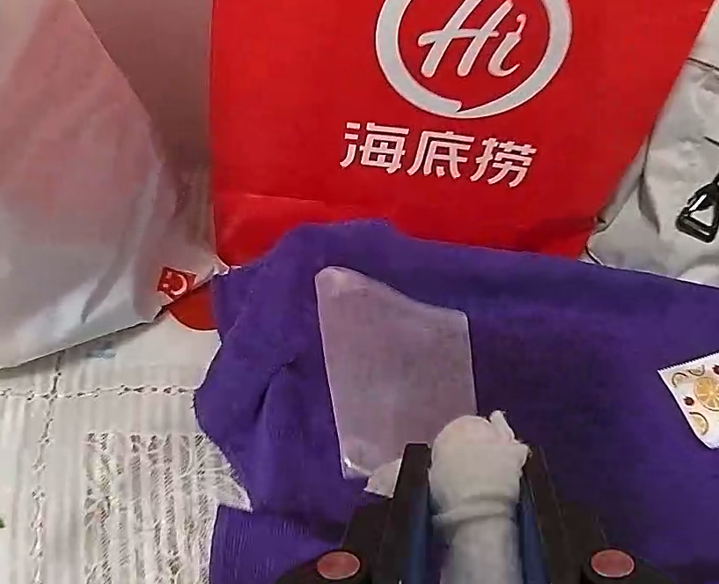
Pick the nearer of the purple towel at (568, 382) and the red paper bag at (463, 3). The red paper bag, I think.
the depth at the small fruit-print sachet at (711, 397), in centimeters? About 29.1 centimetres from the camera.
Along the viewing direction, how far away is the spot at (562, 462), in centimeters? About 25.2 centimetres from the camera.
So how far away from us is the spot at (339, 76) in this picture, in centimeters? I'd estimate 22.8 centimetres.
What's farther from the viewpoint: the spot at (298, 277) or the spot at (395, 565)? The spot at (298, 277) is more distant.
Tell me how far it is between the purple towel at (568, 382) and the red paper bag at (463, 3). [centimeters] I get 20.9 centimetres.
